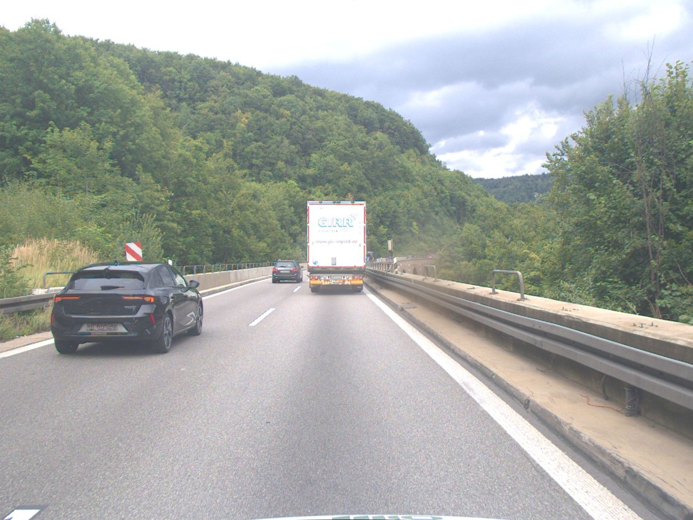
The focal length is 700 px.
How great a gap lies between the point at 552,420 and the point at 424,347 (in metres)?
6.22

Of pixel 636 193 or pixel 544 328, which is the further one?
pixel 636 193

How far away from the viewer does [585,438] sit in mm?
5775

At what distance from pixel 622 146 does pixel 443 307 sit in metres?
6.87

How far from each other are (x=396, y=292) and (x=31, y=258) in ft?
47.1

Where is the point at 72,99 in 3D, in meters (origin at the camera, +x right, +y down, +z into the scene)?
(-20.35, -11.42, 52.11)

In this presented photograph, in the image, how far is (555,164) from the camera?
3357cm

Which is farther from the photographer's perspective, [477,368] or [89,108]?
[89,108]

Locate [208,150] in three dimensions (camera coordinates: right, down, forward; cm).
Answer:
(-1189, -903, 6049)

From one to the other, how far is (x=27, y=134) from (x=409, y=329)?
43.6 meters

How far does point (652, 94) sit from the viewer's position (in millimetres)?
17096

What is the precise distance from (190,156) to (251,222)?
21205 mm

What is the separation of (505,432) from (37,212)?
26.5m

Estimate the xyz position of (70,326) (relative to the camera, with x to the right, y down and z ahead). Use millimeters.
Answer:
(-3827, 881, 9737)

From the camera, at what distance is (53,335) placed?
954cm

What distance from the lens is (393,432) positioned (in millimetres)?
6507

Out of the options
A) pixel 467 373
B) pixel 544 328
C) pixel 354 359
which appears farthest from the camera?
pixel 354 359

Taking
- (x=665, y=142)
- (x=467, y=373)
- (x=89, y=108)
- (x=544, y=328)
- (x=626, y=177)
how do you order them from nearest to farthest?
(x=544, y=328)
(x=467, y=373)
(x=665, y=142)
(x=626, y=177)
(x=89, y=108)

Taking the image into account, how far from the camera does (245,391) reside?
334 inches

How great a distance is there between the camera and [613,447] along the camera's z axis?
17.8 ft

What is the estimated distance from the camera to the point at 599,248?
56.9 ft

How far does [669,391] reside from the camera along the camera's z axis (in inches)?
209

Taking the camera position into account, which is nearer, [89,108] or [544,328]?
[544,328]
